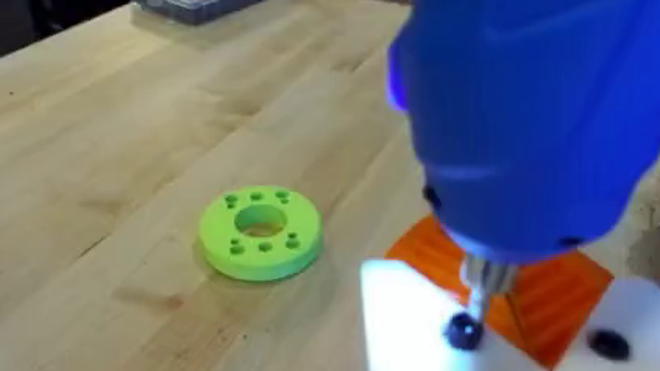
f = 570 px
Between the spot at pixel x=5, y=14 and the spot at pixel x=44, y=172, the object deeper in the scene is the spot at pixel x=5, y=14.
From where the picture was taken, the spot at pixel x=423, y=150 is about 97 mm away.
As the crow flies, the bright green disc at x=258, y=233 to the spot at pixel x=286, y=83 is 258 mm.
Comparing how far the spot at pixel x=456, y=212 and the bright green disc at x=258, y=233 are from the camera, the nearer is the spot at pixel x=456, y=212.
